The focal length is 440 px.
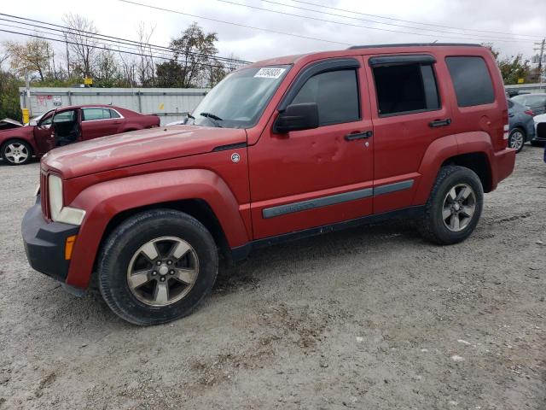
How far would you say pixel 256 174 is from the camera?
3416mm

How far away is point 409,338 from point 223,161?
1.80 m

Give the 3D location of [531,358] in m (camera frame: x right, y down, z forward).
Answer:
(1.57, 0.93, 2.67)

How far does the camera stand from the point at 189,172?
10.4ft

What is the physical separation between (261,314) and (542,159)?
33.4ft

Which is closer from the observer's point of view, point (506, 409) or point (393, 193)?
point (506, 409)

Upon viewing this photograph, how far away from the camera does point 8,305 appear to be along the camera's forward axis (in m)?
3.56

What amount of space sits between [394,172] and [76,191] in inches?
107

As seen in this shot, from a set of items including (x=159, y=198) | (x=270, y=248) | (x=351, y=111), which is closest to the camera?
(x=159, y=198)

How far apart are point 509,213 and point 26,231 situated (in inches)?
220

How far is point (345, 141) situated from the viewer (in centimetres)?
376

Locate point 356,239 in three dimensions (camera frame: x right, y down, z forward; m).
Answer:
(0.94, 0.39, 4.94)

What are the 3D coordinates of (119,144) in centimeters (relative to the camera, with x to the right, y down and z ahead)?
(-116, -45, 331)

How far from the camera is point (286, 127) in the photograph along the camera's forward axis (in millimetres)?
3391

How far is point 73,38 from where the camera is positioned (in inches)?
1452

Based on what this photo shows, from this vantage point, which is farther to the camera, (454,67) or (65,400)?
(454,67)

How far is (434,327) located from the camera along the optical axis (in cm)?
305

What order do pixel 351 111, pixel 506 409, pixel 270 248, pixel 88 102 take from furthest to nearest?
1. pixel 88 102
2. pixel 270 248
3. pixel 351 111
4. pixel 506 409

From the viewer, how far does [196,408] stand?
2.34 m

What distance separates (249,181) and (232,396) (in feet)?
5.17

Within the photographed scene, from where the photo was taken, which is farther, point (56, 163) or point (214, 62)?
point (214, 62)

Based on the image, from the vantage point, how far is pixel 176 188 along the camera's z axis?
3.08 m

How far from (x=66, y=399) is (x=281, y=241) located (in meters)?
1.89
